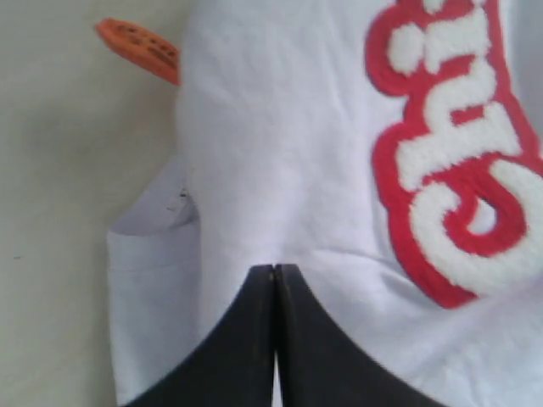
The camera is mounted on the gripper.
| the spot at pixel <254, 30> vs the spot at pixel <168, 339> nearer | the spot at pixel <254, 30> |
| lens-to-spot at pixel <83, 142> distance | 21 cm |
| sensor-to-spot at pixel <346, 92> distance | 16 cm |
